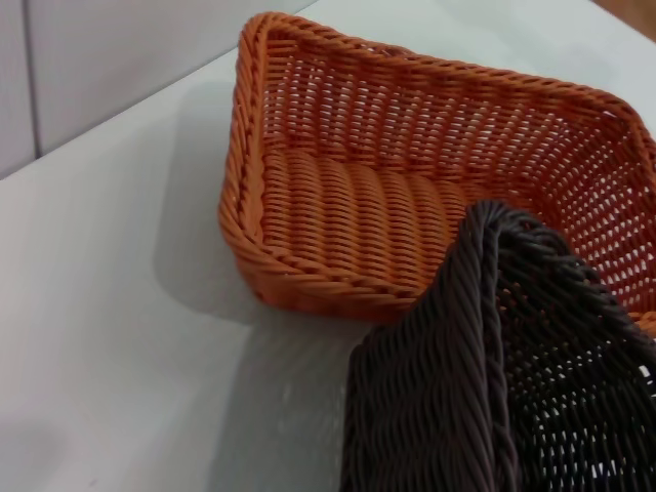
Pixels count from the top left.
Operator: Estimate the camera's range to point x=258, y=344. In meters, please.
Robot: Looks like 0.375 meters.
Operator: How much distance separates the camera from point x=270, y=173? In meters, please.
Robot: Roughly 0.443 meters.
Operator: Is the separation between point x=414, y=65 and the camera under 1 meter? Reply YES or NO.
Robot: YES.
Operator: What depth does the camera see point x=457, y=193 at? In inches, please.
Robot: Its depth is about 19.9 inches.
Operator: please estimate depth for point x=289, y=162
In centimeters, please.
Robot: Somewhere near 46.0 centimeters.
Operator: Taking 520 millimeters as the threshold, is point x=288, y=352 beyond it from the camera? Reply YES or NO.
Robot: NO.
